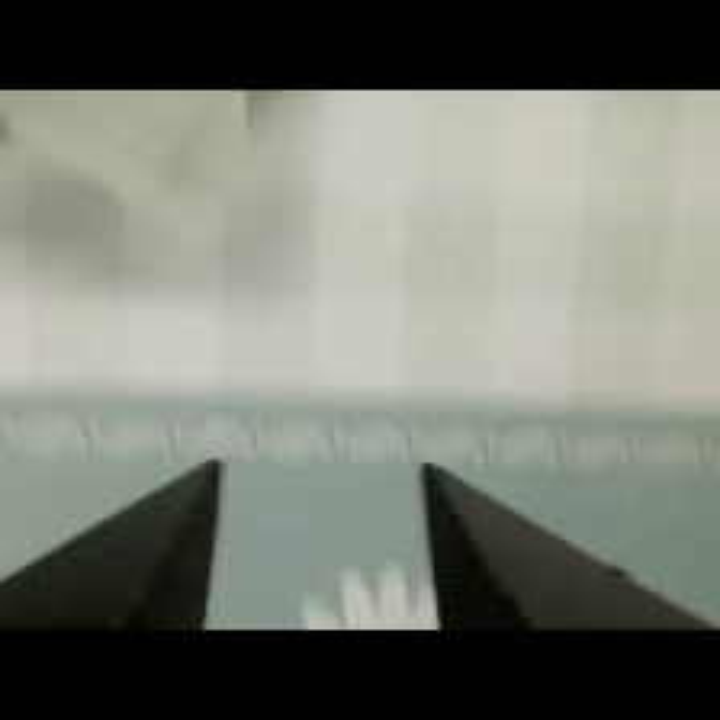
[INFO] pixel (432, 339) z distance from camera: 0.339 metres
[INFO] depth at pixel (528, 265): 0.340 metres
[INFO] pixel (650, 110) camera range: 0.334 metres
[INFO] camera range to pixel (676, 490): 0.360 metres
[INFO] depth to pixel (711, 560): 0.365 metres
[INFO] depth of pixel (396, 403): 0.341 metres
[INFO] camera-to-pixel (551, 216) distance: 0.338 metres
